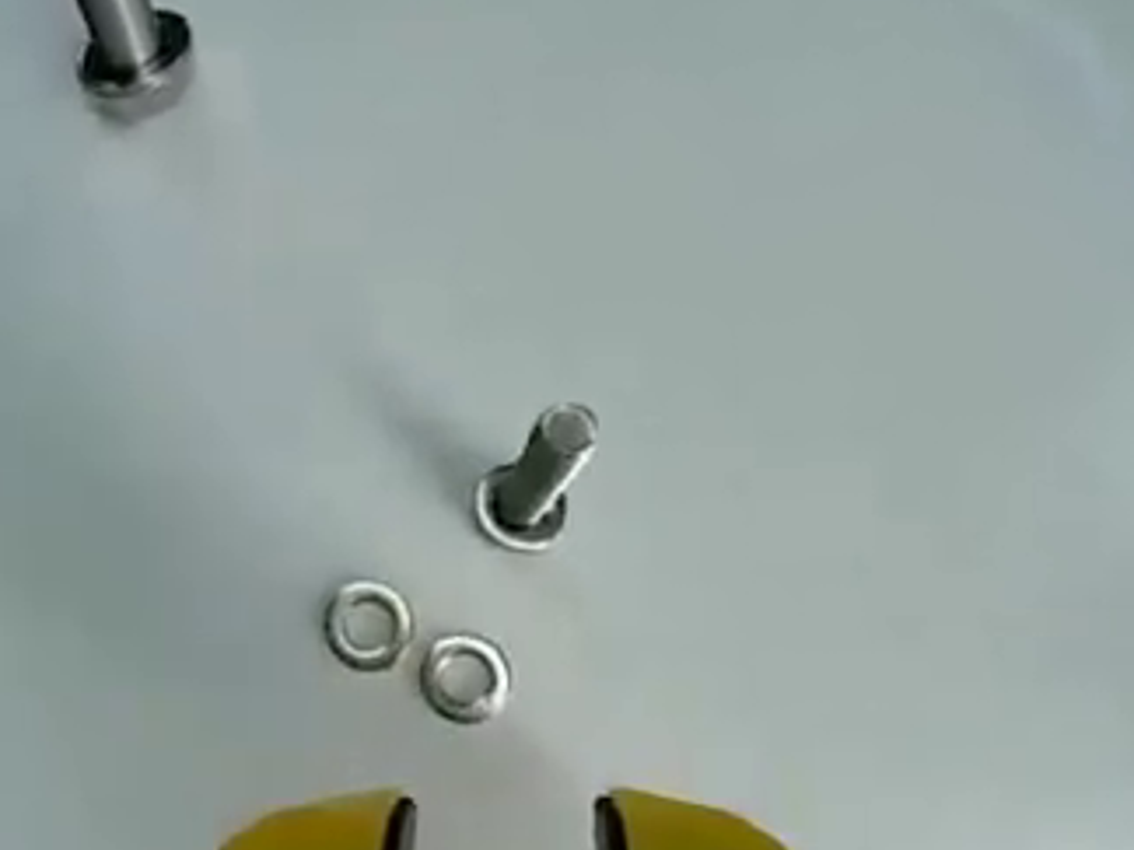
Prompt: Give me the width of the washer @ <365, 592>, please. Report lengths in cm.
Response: About 1.8 centimetres

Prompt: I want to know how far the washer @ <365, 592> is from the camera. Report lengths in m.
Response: About 0.153 metres

